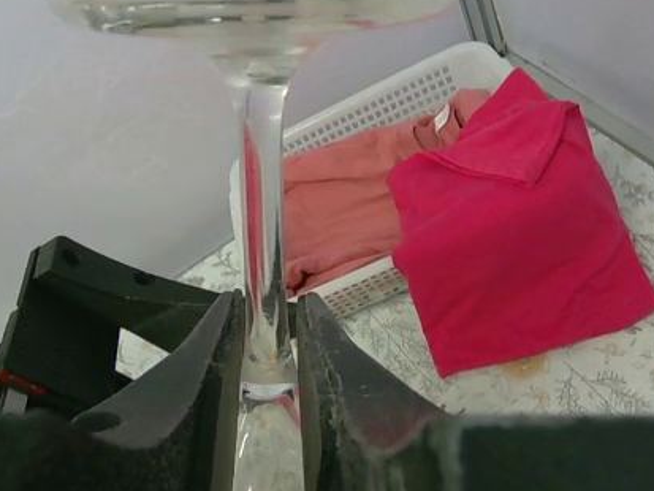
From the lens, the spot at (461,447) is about 0.034 meters away.
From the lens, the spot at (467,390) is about 0.612 meters away.
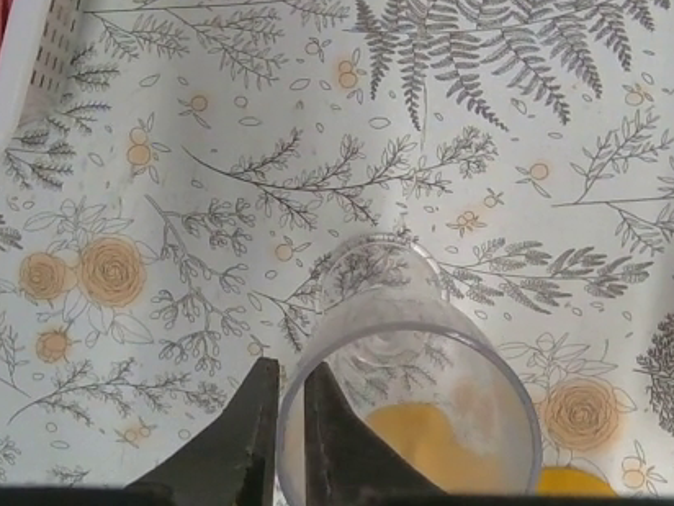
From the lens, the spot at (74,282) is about 0.344 meters away.
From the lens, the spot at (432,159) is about 0.329 meters away.
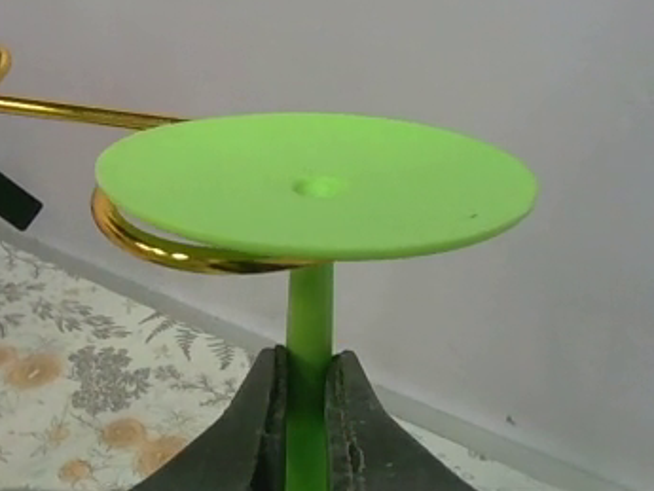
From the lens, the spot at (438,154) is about 0.145 meters away.
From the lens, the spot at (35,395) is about 0.513 meters away.
